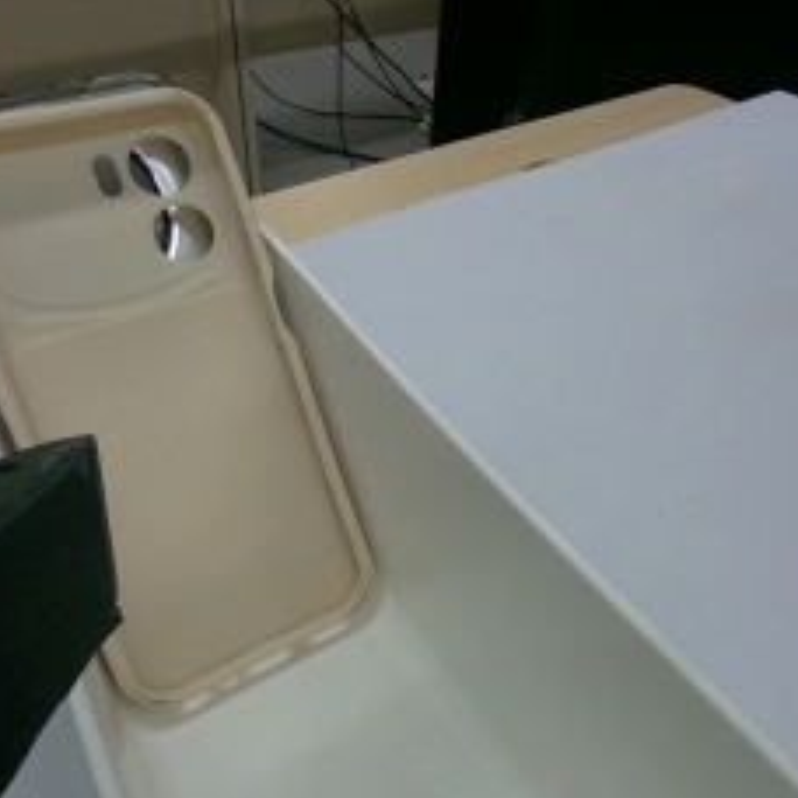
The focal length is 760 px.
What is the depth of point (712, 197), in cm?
48.6
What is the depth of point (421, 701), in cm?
22.6
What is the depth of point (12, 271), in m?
0.206
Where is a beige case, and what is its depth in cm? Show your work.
Position in the image: (134, 344)
Edges: (54, 107), (249, 677)
Apparent size = sqrt((249 - 54)**2 + (677 - 107)**2) = 602 px
Real size ~ 17.3 cm
Distance = focal length * real size / apparent size = 760 * 17.3 / 602 = 21.8 cm
